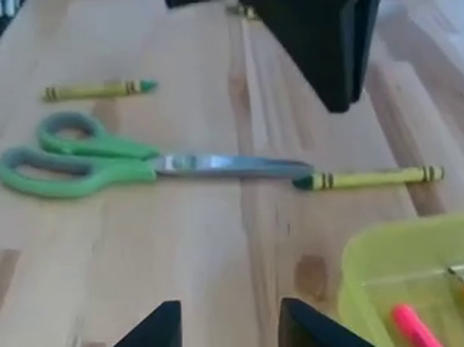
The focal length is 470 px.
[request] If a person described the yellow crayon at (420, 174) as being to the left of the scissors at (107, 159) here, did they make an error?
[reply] Yes.
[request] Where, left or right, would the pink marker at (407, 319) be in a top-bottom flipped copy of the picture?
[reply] Right.
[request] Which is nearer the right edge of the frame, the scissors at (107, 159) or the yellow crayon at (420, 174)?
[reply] The yellow crayon.
